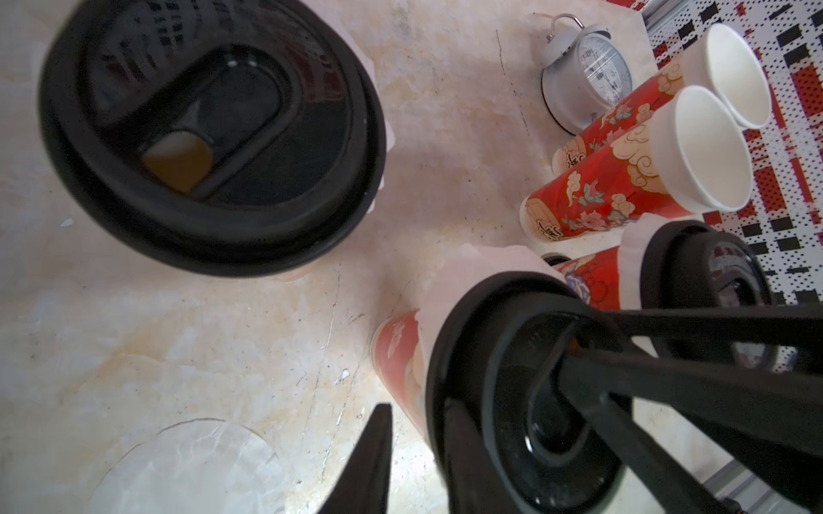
Horizontally speaking, is the black lid near (x=244, y=76) between the small clock near (x=587, y=76) and the left edge of the image?

yes

Which way would a fan aimed from the small clock near (x=587, y=76) at the black lid near (x=244, y=76) push the air, right or left as seen by the camera?

left

With equal real widths, which would appear wider in the image: the black lid near (x=244, y=76) or the small clock near (x=587, y=76)?

the black lid

